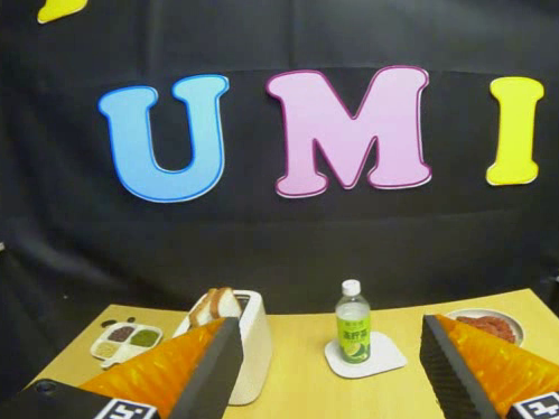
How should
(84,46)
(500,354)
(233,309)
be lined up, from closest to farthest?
(500,354)
(233,309)
(84,46)

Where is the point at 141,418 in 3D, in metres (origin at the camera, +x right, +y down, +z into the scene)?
(-0.037, 0.060, 0.073)

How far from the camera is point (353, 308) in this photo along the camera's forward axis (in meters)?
0.61

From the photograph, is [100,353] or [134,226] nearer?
[100,353]

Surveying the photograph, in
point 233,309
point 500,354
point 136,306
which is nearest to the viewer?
point 500,354

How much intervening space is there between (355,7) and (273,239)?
67.3 cm

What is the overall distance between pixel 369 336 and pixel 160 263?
1.953 feet

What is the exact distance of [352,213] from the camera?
0.86 meters

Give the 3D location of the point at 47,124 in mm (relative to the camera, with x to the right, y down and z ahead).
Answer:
(-677, -255, 876)

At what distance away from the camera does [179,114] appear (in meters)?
0.83

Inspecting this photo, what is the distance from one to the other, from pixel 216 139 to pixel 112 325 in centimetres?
61.7

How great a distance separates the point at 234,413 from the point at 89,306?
0.73m

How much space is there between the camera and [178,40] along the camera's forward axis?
78.1cm

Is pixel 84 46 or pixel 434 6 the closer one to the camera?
pixel 434 6

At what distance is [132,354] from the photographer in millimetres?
729

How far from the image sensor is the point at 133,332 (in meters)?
0.83

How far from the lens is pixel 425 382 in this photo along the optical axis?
0.57 m

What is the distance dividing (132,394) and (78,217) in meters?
1.01

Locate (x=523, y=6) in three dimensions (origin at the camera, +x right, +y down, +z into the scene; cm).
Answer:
(62.3, -61.1, 65.9)

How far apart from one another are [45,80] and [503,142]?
1264 millimetres

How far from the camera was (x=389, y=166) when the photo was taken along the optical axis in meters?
0.82

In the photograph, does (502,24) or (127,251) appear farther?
(127,251)

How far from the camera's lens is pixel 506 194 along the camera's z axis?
808mm
